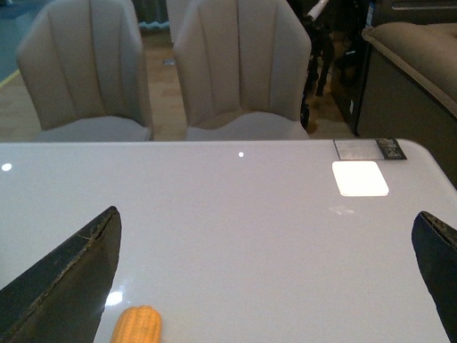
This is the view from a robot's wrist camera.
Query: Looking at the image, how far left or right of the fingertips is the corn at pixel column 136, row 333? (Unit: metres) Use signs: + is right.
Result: -0.11
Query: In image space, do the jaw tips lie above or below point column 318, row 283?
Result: above
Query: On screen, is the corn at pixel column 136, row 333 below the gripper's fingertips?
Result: yes
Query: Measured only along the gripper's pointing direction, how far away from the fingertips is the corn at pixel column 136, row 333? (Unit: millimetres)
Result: 142
